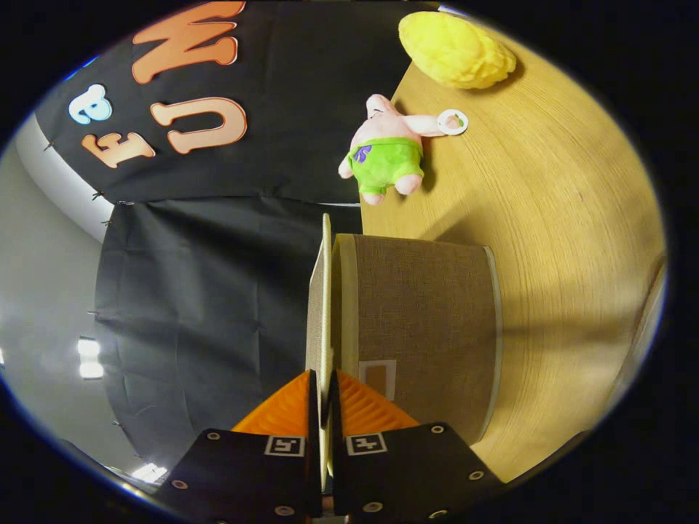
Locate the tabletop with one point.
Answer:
[576,241]

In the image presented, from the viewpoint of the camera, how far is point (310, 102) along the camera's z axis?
1.799 feet

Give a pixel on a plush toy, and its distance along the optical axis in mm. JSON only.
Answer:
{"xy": [386, 150], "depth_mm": 333}

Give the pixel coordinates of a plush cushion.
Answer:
(456, 49)

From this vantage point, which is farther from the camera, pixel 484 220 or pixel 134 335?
pixel 134 335

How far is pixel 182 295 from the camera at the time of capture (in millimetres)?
783

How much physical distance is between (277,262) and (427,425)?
89.3 centimetres

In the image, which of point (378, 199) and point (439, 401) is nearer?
point (439, 401)

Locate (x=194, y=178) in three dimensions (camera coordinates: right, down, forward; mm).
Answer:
(-669, -437, 832)

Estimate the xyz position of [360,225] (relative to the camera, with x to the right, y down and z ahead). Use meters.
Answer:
(0.051, -0.180, 1.033)

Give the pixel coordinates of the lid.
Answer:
[325, 291]

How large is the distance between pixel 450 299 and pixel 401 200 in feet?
1.09

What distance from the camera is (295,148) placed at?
2.529ft

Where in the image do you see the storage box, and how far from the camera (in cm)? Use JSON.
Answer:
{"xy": [423, 320], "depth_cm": 18.3}

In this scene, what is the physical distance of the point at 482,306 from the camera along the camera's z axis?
20.9 centimetres

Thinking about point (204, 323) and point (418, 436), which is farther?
point (204, 323)

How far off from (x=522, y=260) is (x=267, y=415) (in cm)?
25.3

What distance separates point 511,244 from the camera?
8.30 inches

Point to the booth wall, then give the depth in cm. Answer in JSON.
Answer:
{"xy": [227, 291], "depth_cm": 82.4}

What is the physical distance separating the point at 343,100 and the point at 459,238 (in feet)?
1.92

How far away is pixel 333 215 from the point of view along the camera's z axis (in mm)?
1027

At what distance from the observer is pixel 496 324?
208 mm

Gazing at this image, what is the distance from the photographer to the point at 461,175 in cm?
28.4
